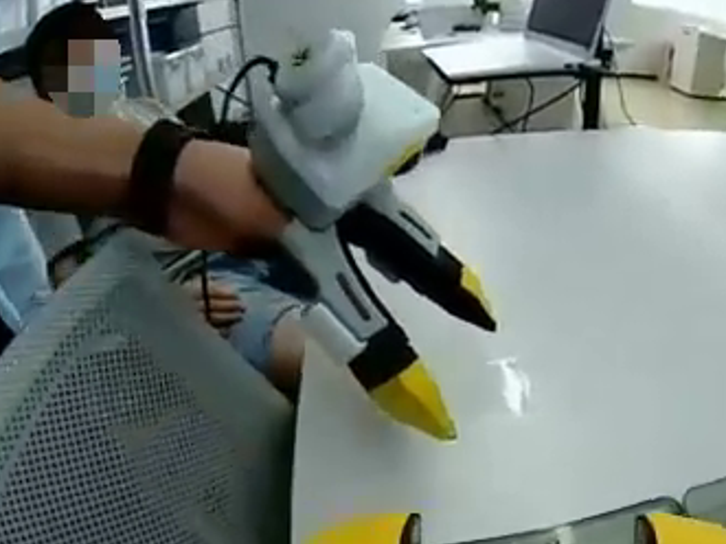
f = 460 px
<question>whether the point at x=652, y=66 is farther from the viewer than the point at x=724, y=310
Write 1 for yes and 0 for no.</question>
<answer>1</answer>
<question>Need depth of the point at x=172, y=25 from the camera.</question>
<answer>Roughly 7.4 feet from the viewpoint.</answer>
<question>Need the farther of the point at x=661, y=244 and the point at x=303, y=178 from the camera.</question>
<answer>the point at x=661, y=244</answer>
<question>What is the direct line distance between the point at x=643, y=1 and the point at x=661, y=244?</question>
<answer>About 15.5 feet, straight-line.</answer>
